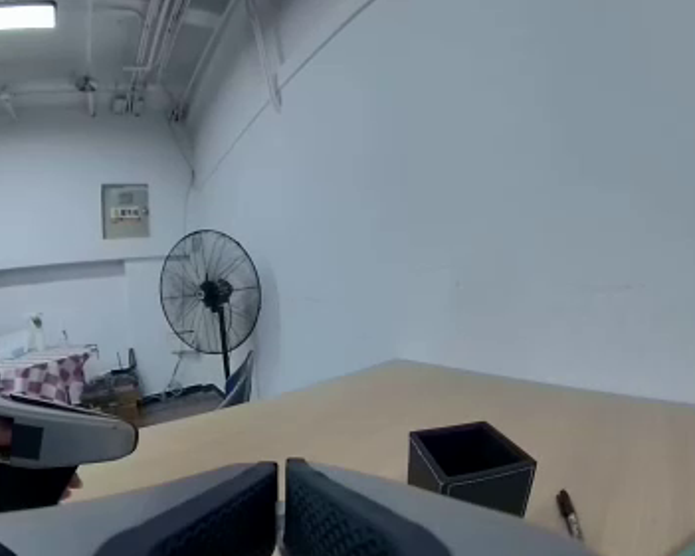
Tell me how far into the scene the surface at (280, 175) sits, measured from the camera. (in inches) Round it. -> 60in.
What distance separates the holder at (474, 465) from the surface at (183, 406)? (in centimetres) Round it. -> 263cm.
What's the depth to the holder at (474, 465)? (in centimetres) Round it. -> 28cm.
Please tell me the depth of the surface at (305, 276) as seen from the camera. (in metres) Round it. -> 1.39m.
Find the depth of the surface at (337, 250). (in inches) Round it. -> 48in.
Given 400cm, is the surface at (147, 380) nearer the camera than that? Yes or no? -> Yes.
